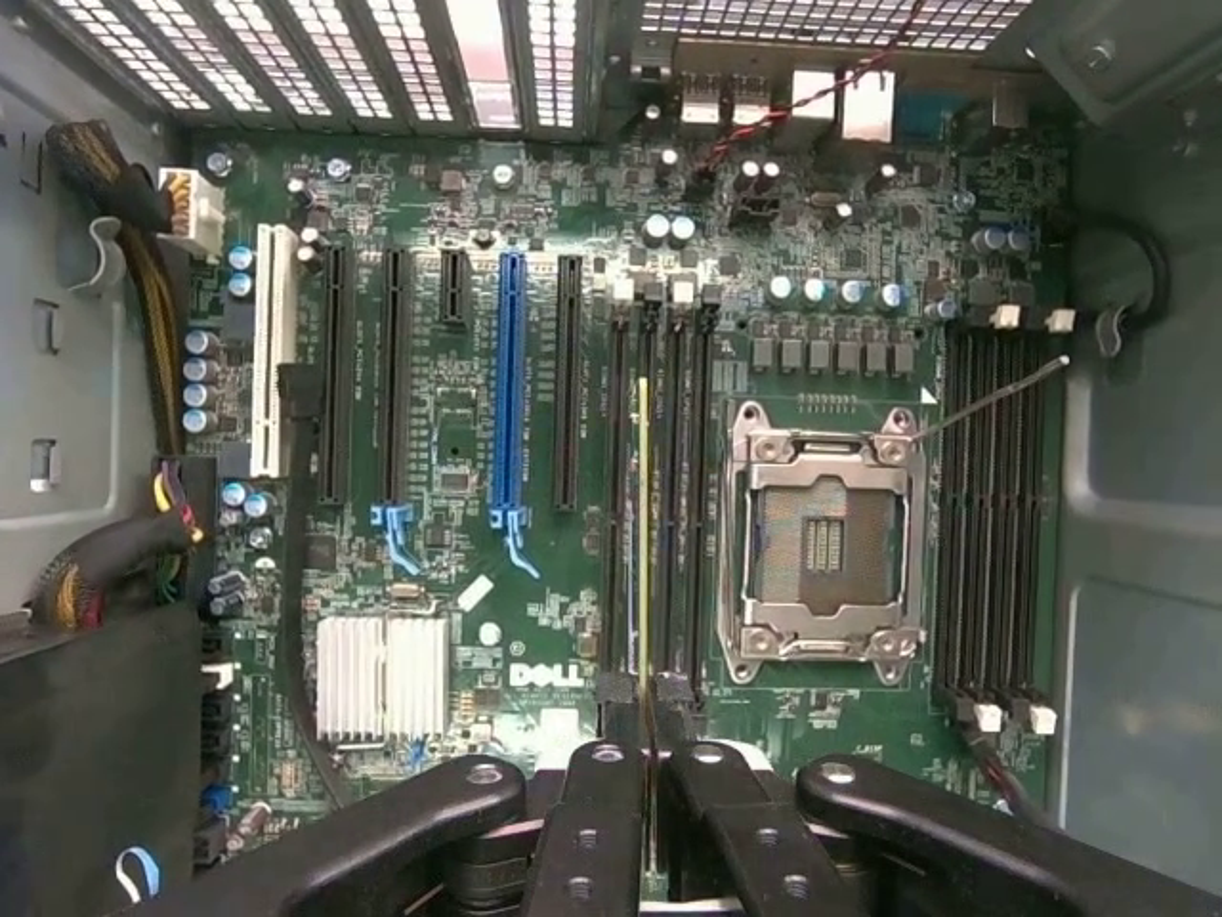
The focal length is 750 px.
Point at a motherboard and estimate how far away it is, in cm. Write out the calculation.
Location: (625, 371)
Endpoints: (226, 485), (953, 463)
Size in the image = sqrt((953 - 226)**2 + (485 - 463)**2) = 727 px
Actual size ~ 26.1 cm
Depth = focal length * actual size / size in the image = 750 * 26.1 / 727 = 26.9 cm
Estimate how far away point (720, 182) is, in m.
0.27
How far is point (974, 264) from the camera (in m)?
0.28
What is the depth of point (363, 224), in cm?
26.8
